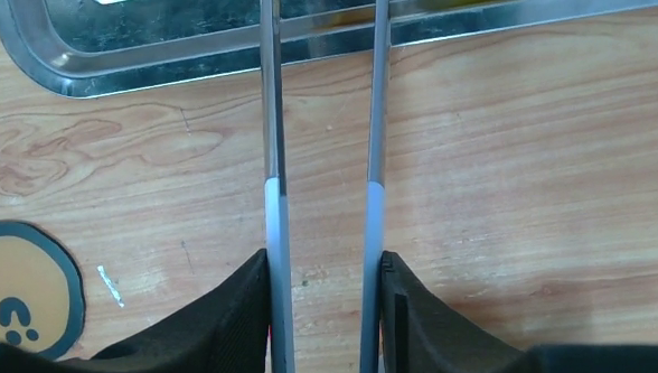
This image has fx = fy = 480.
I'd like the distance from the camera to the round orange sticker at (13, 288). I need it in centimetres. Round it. 27 centimetres
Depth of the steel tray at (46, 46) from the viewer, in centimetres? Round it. 23 centimetres
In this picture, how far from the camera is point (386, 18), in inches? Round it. 8 inches
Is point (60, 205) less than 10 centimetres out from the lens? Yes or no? no
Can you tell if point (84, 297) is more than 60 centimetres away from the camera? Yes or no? no
